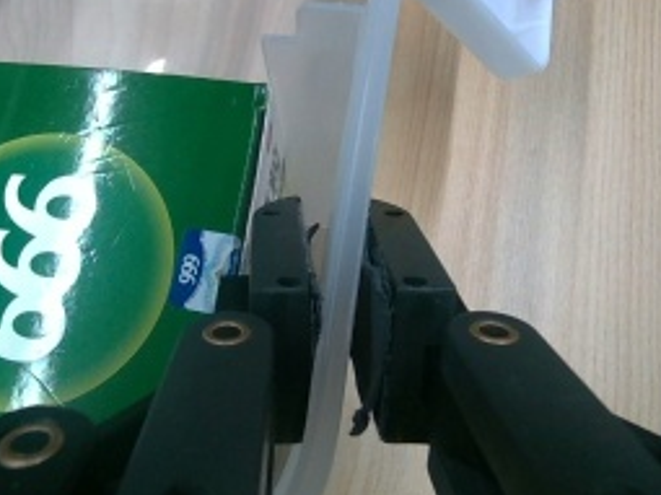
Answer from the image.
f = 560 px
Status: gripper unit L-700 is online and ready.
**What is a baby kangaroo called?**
A joey

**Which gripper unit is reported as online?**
L-700

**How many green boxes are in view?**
There is one green box.

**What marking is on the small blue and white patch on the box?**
It has the number 999 on it.

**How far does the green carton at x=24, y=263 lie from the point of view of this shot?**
10.4 cm, roughly.

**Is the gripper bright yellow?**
No, it's black.

